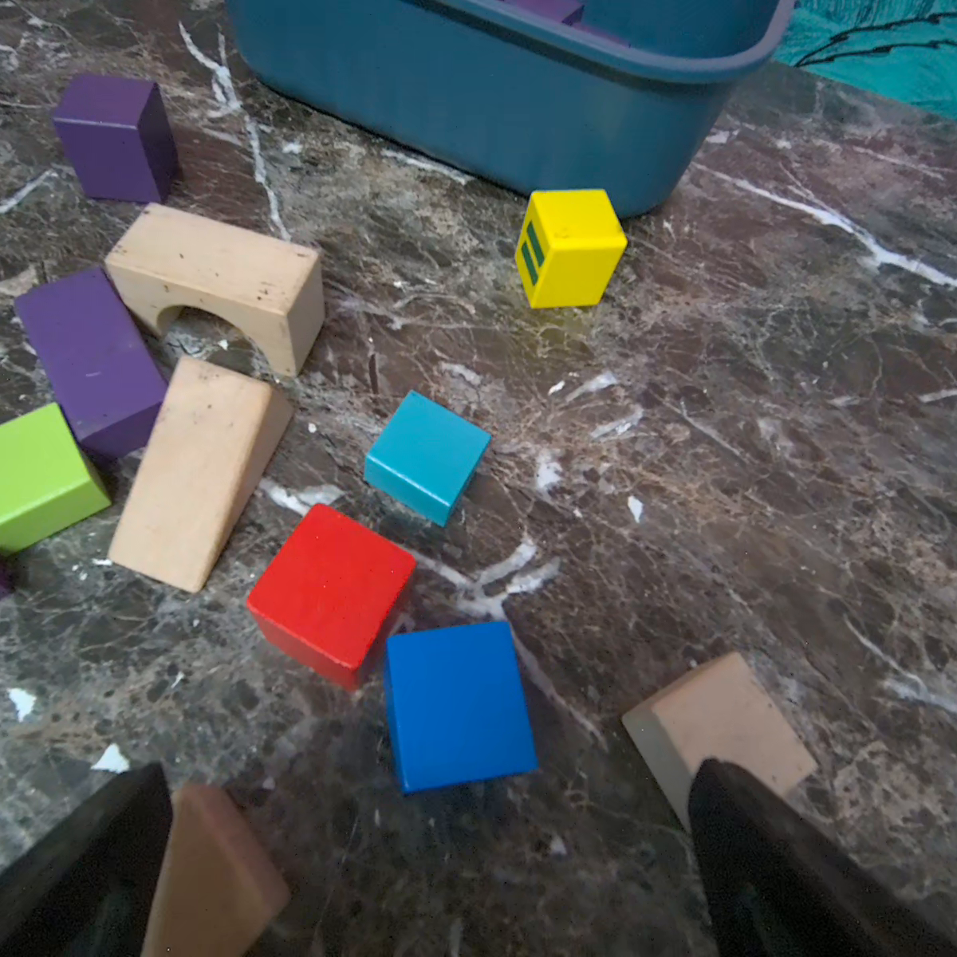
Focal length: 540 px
Which way is the tan wedge at (202, 472) from the gripper, left or right? Reply in plain English.
I'd say left.
In the wrist camera's image, what's the vertical gap between the tan wedge at (202, 472) and the gripper's pointing direction? Reply in plain English.
The tan wedge at (202, 472) is 2.4 centimeters up.
closest to fingertips? the green cube at (22, 476) / the blue cube at (457, 703)
Reply in plain English.
The answer is the blue cube.
Depth to the tan wedge at (202, 472), please. Reply in plain English.
Its depth is about 15.3 centimeters.
